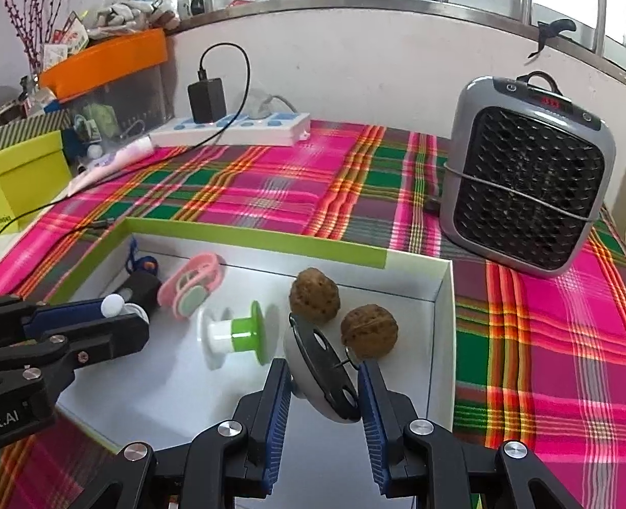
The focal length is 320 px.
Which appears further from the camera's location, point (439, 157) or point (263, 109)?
point (263, 109)

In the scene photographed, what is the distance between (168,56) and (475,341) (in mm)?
712

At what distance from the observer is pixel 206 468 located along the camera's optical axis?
5.8 centimetres

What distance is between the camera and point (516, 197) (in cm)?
17.0

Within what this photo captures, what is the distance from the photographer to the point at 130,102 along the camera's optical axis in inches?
18.68

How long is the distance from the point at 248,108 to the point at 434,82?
1.128ft

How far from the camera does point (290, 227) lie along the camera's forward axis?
250 millimetres

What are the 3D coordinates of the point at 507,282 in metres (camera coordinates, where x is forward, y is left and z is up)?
(0.193, -0.138, -0.017)

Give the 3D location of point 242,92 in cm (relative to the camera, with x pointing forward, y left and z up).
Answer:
(53.7, 13.5, 31.4)

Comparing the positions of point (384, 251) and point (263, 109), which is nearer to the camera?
point (384, 251)

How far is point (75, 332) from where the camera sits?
0.326 ft

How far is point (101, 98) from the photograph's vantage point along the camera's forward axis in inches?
16.31

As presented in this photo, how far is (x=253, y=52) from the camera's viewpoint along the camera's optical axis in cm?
48.2

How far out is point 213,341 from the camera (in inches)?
5.71

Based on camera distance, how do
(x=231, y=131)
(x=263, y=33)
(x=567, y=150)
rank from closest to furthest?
(x=567, y=150) → (x=231, y=131) → (x=263, y=33)

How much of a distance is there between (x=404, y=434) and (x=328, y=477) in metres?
0.066

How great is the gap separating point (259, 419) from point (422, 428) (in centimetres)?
4.5

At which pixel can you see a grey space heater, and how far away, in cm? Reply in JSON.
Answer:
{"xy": [528, 176], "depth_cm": 15.9}
